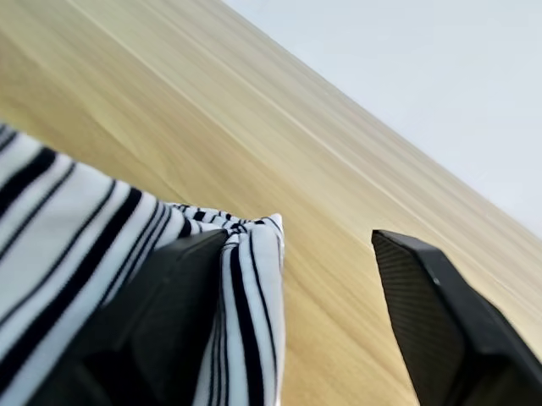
Of pixel [263, 309] and pixel [436, 68], which one is farther from the camera?

Pixel [436, 68].

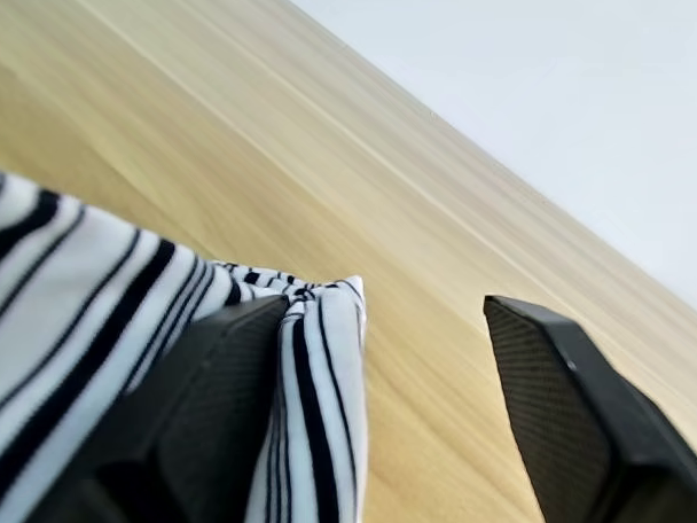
Of pixel [224, 384] and pixel [343, 343], which one is farther from the camera?

Pixel [343, 343].

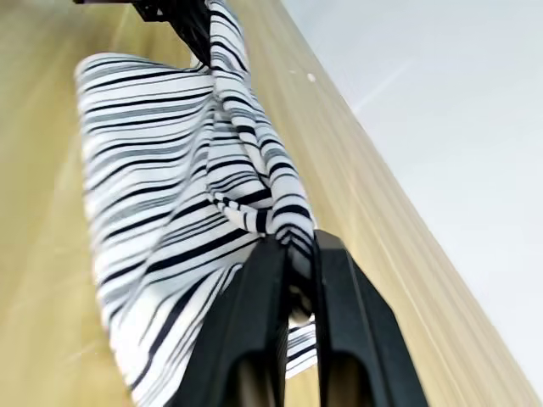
Of pixel [338, 303] and pixel [452, 223], which one is farther from the camera?

Pixel [452, 223].

